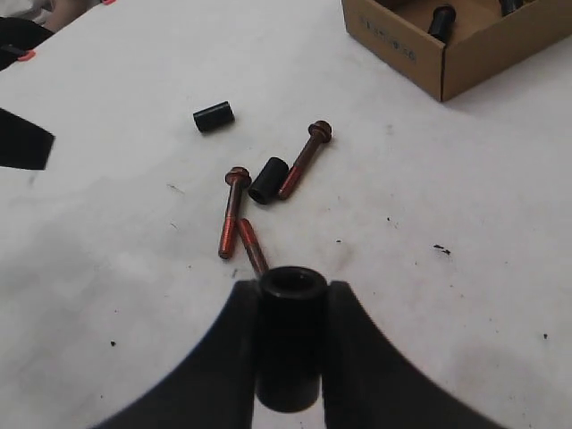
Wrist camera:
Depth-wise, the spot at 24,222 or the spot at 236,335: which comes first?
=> the spot at 236,335
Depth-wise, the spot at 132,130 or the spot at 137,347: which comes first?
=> the spot at 137,347
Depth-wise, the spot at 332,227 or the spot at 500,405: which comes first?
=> the spot at 500,405
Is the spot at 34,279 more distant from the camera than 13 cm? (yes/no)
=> yes
